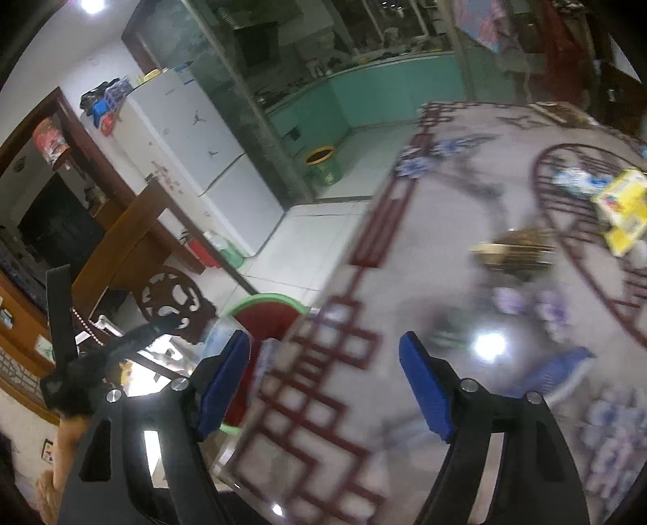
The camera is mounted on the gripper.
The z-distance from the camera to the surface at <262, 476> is 16.6cm.
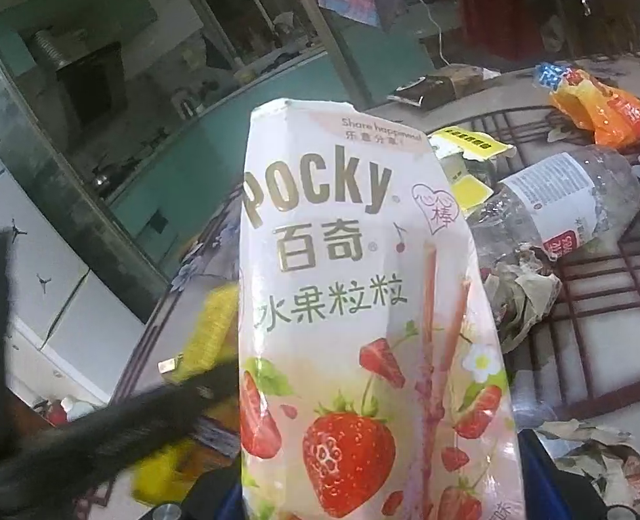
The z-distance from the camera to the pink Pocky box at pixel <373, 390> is 8.3cm.
